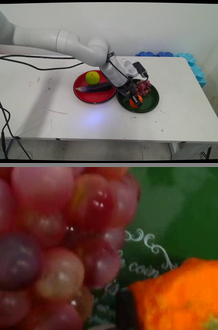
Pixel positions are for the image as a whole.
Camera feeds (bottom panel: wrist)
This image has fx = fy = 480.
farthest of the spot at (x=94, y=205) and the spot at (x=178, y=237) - The spot at (x=178, y=237).
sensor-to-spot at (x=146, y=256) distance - 7.8 inches.
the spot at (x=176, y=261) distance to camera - 7.8 inches.
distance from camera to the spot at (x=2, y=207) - 5.6 inches.
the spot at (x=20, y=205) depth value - 5.7 inches.
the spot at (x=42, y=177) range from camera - 5.6 inches.
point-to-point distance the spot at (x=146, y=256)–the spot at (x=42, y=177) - 2.8 inches.
